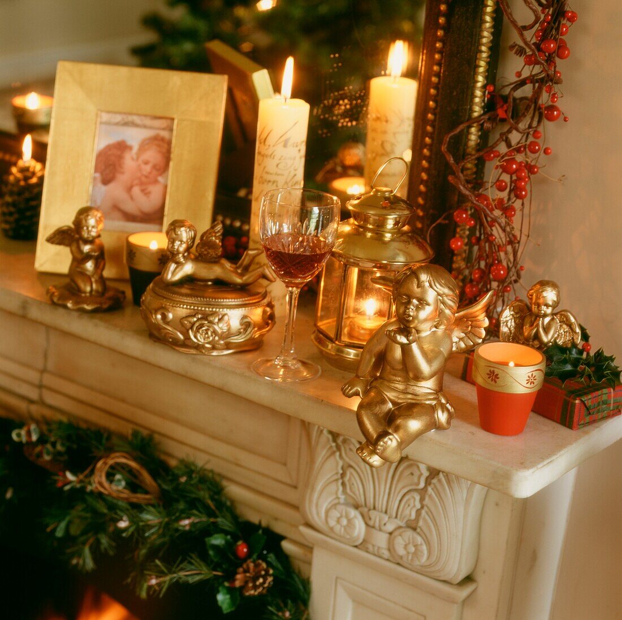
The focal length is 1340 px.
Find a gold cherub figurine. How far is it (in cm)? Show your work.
Pixel: (412, 361)
Edges: (373, 466), (446, 271)
Apparent size = √((446 − 373)² + (466 − 271)²) = 208 px
Physical size ≈ 18.7 cm
Depth = focal length × physical size / apparent size = 1340 × 18.7 / 208 = 120.5 cm
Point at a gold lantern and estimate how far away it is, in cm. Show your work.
Pixel: (357, 269)
Edges: (331, 363), (404, 161)
Apparent size = √((404 − 331)² + (363 − 161)²) = 215 px
Physical size ≈ 20.9 cm
Depth = focal length × physical size / apparent size = 1340 × 20.9 / 215 = 130.3 cm
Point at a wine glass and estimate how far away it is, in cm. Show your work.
Pixel: (296, 262)
Edges: (284, 380), (301, 190)
Apparent size = √((301 − 284)² + (380 − 190)²) = 191 px
Physical size ≈ 18.2 cm
Depth = focal length × physical size / apparent size = 1340 × 18.2 / 191 = 127.7 cm
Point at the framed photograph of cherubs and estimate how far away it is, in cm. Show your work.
Pixel: (130, 153)
Edges: (35, 267), (197, 74)
Apparent size = √((197 − 35)² + (267 − 74)²) = 252 px
Physical size ≈ 28.1 cm
Depth = focal length × physical size / apparent size = 1340 × 28.1 / 252 = 149.4 cm
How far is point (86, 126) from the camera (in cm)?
149.7
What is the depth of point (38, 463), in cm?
154.4
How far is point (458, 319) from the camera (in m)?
1.217
